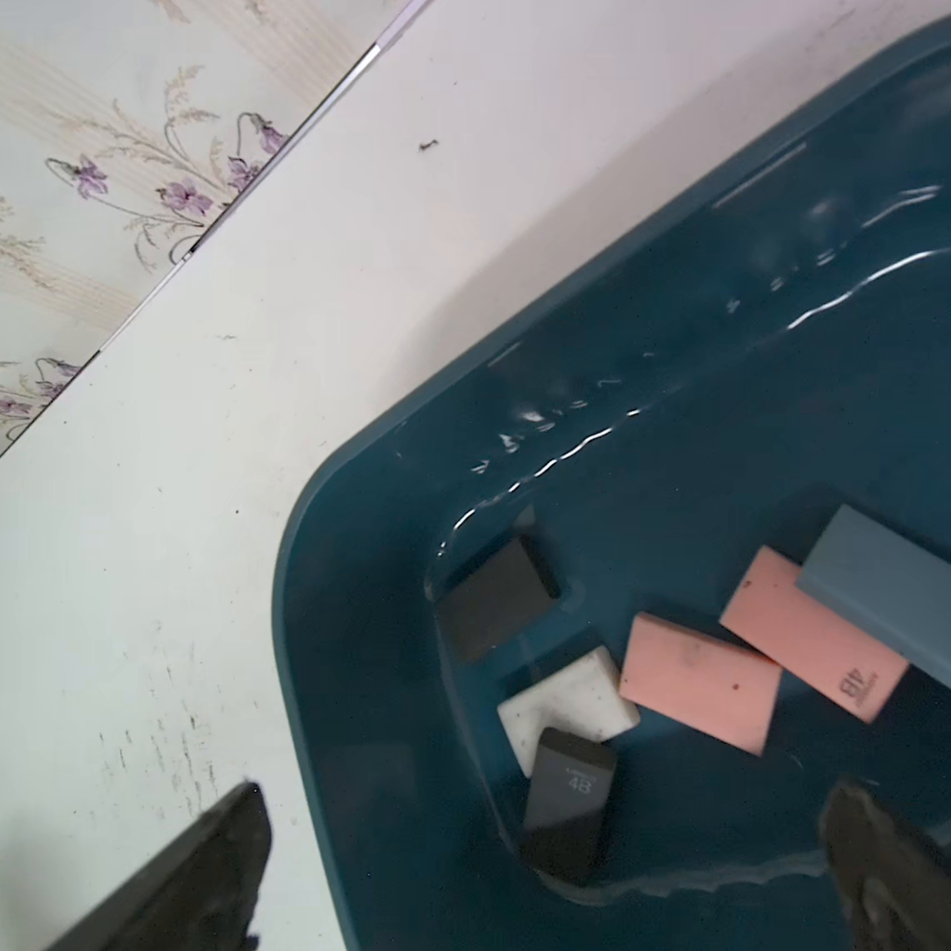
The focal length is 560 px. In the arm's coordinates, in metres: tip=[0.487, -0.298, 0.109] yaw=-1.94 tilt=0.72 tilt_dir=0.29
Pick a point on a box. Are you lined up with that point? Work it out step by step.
Box: pixel (365, 485)
Spot straight below the gripper: (681, 694)
Offset right in the picture: about -0.084 m
Offset up in the picture: about 0.059 m
Picture right, in the arm's axes = (cos(yaw), sin(yaw)) = (cos(-1.94), sin(-1.94)) = (-0.361, -0.933)
Picture up, in the arm's axes = (-sin(yaw), cos(yaw)) = (0.933, -0.361)
Move = offset right * picture right + offset up * picture up = -0.084 * (-0.361, -0.933) + 0.059 * (0.933, -0.361) = (0.085, 0.057) m
Target = tip + move = (0.487, -0.298) + (0.085, 0.057) = (0.572, -0.241) m
Length of the move = sqrt(0.085^2 + 0.057^2) = 0.102 m
Lined up (within 0.02 m)? 0.102 >= 0.02, so no
